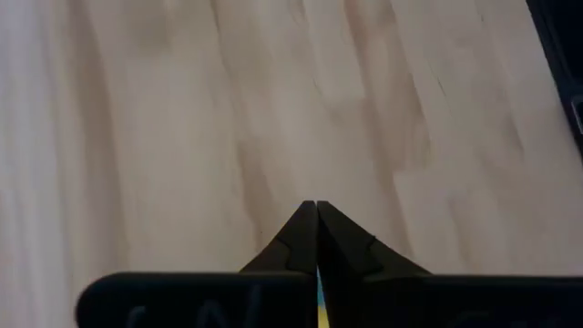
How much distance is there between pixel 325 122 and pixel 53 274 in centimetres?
27.1

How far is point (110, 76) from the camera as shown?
274 millimetres

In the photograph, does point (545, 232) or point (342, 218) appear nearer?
point (342, 218)

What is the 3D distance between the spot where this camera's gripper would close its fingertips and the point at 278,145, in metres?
0.173

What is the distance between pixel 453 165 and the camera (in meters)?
0.286

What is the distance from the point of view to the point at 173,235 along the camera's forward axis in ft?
0.845

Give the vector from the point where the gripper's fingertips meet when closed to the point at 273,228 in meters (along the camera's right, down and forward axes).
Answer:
(-0.028, 0.036, 0.156)

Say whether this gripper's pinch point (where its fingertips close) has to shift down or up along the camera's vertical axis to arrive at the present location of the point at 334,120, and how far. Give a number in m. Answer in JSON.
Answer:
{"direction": "up", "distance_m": 0.063}

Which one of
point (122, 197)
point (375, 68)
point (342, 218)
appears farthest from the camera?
point (375, 68)

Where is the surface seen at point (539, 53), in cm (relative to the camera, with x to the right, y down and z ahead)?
(26.1, -12.1, 31.0)

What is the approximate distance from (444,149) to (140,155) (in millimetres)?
287

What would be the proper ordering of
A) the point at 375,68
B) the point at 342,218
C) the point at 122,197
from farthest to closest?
the point at 375,68, the point at 122,197, the point at 342,218

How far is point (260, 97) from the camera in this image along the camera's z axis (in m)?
0.282

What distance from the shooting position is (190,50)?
284 mm

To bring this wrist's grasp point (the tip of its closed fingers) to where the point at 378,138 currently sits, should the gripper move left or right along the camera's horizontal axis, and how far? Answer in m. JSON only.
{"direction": "right", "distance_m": 0.072}

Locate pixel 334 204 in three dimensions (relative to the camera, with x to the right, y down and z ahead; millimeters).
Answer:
(38, 35, 272)

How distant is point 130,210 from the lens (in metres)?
0.258

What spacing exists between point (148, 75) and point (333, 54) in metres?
0.180

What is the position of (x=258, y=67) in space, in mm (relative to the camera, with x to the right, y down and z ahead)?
(-34, -96, 286)

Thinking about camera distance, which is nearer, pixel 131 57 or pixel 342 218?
pixel 342 218

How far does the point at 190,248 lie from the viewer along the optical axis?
25.7cm

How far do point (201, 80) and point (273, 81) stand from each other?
0.224 ft

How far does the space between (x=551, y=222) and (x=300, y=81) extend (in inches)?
11.09

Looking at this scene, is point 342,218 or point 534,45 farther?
point 534,45

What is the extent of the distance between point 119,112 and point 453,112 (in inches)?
12.64

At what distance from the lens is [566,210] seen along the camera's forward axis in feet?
0.943

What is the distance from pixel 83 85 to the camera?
0.888 feet
